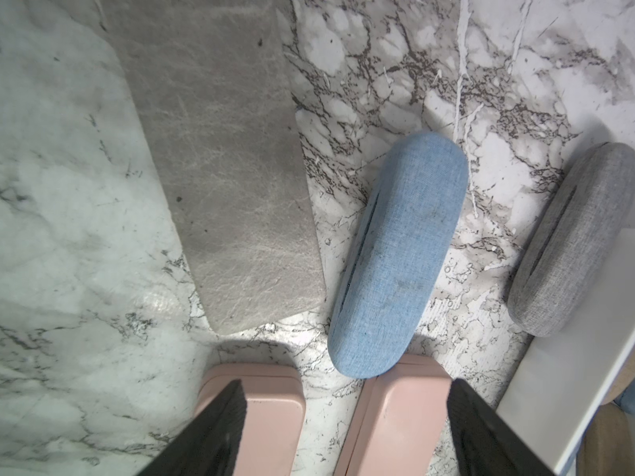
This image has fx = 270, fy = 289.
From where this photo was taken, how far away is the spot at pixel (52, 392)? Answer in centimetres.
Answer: About 16.7cm.
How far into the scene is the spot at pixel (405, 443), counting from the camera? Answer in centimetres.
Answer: Somewhere near 19.7cm.
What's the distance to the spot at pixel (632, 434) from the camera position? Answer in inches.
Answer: 11.2in.
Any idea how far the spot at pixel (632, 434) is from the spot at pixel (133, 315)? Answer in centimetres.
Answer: Approximately 53.5cm.
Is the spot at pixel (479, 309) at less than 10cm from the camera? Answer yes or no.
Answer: no
